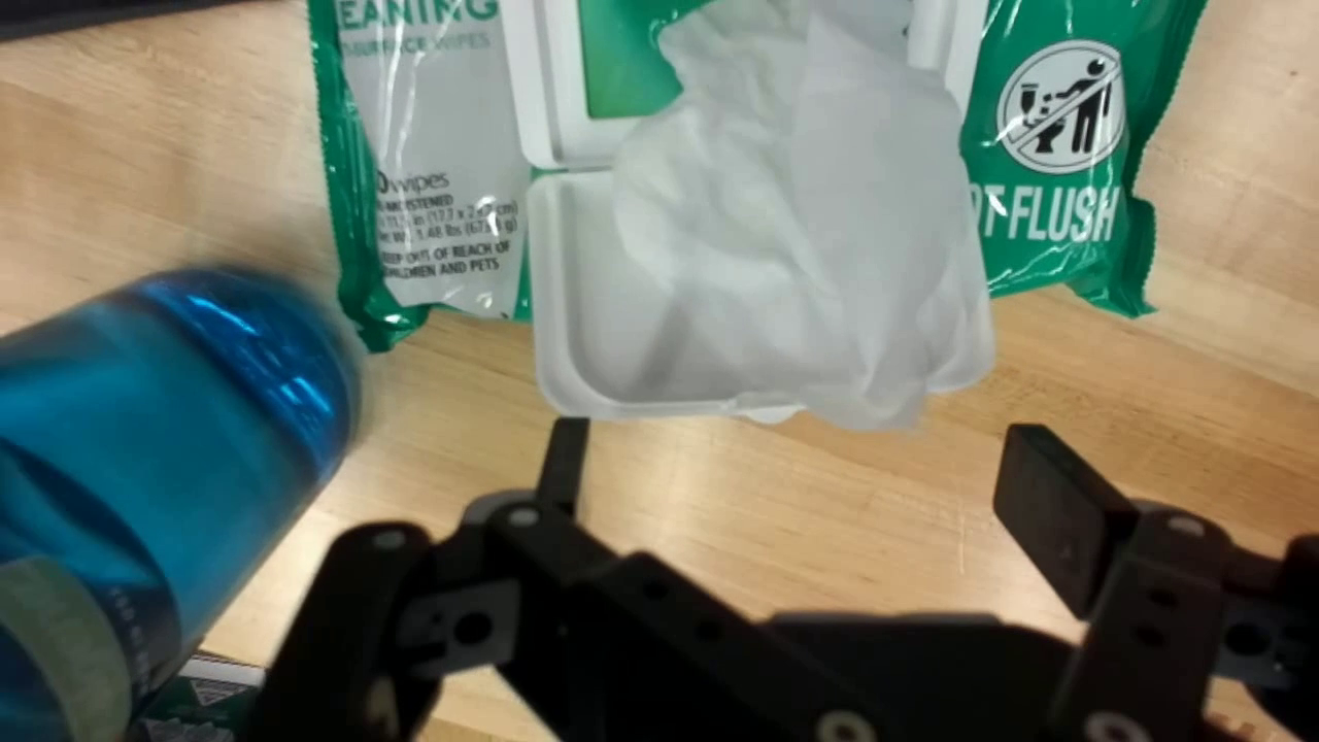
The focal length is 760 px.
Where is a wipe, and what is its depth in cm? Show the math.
Position in the image: (795, 217)
Edge pixels: (623, 241), (967, 188)
Size in pixels = sqrt((967 - 623)^2 + (241 - 188)^2) = 348 px
Physical size: about 7.8 cm
Depth = focal length * physical size / size in pixels = 760 * 7.8 / 348 = 17.0 cm
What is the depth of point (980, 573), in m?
0.296
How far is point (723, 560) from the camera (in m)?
0.290
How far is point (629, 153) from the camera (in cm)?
16.4
